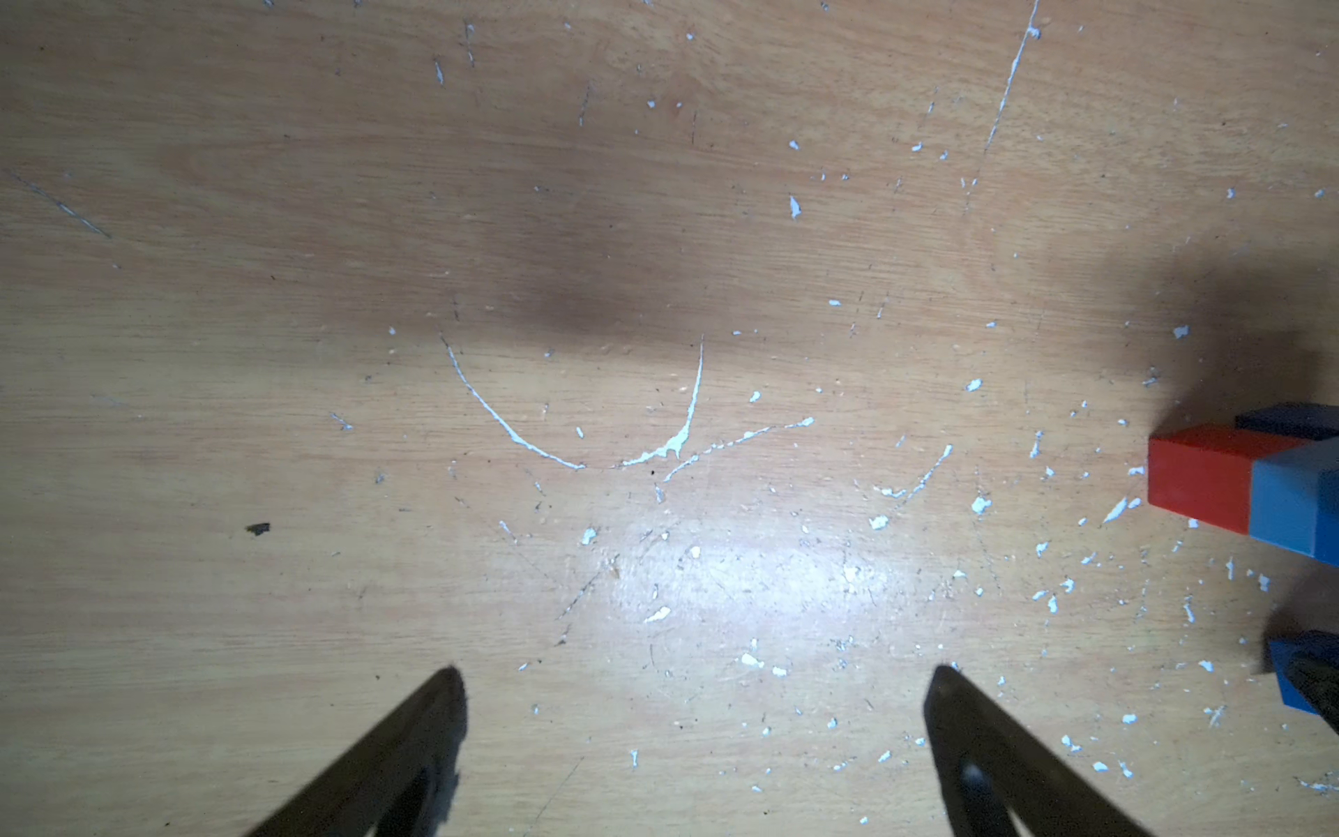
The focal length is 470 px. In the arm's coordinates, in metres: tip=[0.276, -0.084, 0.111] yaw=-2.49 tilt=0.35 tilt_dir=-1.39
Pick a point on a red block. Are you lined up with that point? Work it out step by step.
Red block: pixel (1231, 483)
Spot straight below the gripper: (637, 504)
Offset right in the image ≈ 0.254 m
Offset up in the image ≈ 0.006 m
Image right, in the arm's axes = (cos(yaw), sin(yaw)) = (cos(-2.49), sin(-2.49)) = (-0.795, -0.606)
Image up, in the arm's axes = (-sin(yaw), cos(yaw)) = (0.606, -0.795)
Move = offset right · image right + offset up · image up = 0.254 · (-0.795, -0.606) + 0.006 · (0.606, -0.795) = (-0.198, -0.159) m
Target = tip + move = (0.276, -0.084) + (-0.198, -0.159) = (0.078, -0.243) m
Distance to move = √((-0.198)² + (-0.159)²) = 0.254 m
Lined up (within 0.02 m)? 0.254 ≥ 0.02, so no
